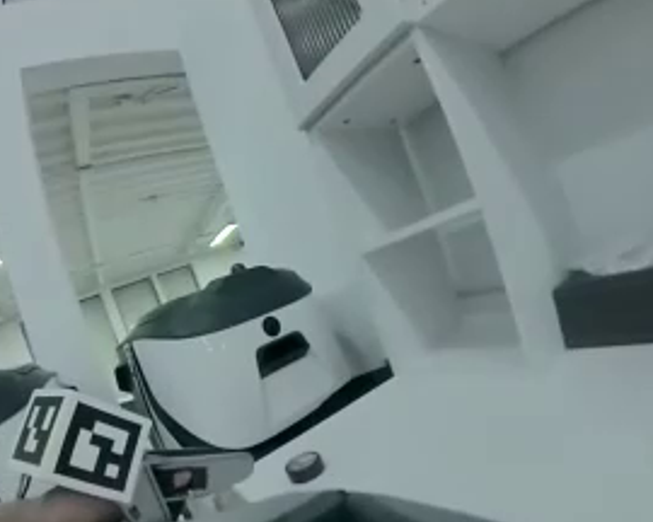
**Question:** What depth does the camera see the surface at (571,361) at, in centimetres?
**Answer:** 42.9 centimetres from the camera.

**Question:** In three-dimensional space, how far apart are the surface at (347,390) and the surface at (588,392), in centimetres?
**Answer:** The distance is about 52.8 centimetres.

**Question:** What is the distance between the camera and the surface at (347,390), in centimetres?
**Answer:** 77.7 centimetres.

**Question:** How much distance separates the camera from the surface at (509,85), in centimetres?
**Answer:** Around 55.7 centimetres.

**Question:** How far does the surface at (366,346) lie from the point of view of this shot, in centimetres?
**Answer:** Its depth is about 112.1 centimetres.

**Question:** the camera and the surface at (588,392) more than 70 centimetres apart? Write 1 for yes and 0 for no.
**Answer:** 0

